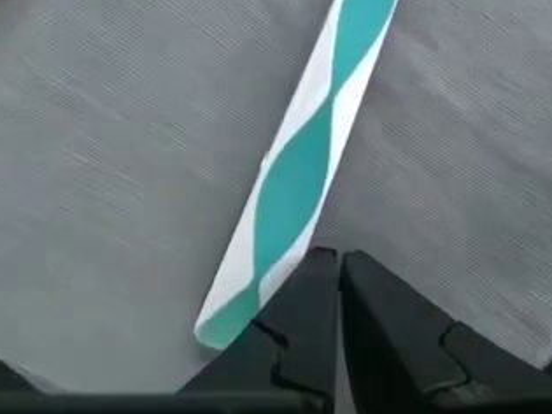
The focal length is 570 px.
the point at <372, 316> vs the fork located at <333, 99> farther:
fork located at <333, 99>
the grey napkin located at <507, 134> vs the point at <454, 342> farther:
grey napkin located at <507, 134>
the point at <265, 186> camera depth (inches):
4
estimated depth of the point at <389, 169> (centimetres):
10
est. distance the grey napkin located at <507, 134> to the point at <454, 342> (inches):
2
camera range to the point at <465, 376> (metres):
0.06
